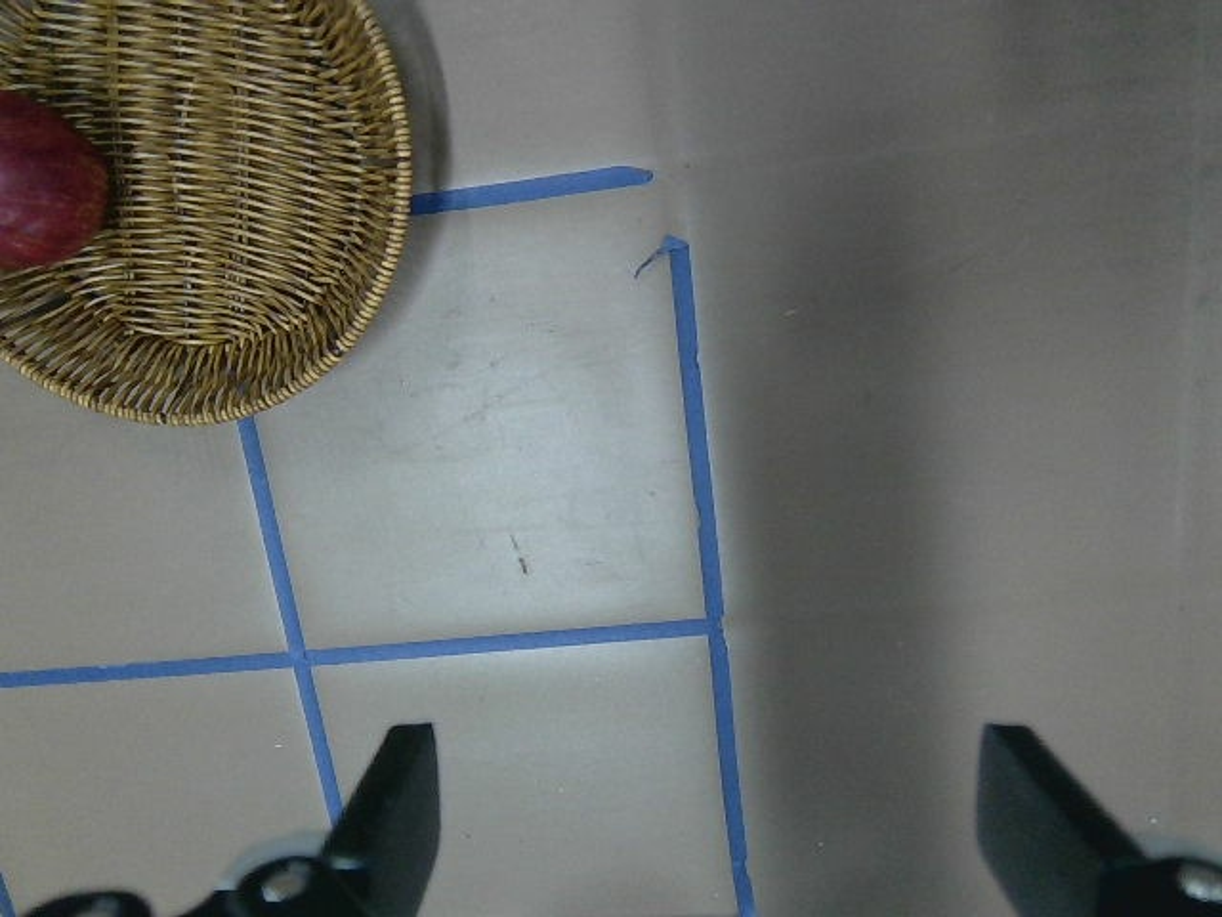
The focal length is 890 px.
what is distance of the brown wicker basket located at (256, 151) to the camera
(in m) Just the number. 0.425
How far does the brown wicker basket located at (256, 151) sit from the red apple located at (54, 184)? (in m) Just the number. 0.087
